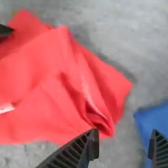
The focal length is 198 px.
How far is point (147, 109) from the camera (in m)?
0.26
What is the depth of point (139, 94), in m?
0.27
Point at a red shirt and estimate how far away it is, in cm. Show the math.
Pixel: (43, 93)
Opposite edges: (50, 26), (50, 141)
Span in pixels = 141 − 26 = 115 px
True span ≈ 14.0 cm
Distance = focal length × true span ÷ span in pixels = 198 × 14.0 ÷ 115 = 24.1 cm
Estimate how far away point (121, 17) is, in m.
0.26
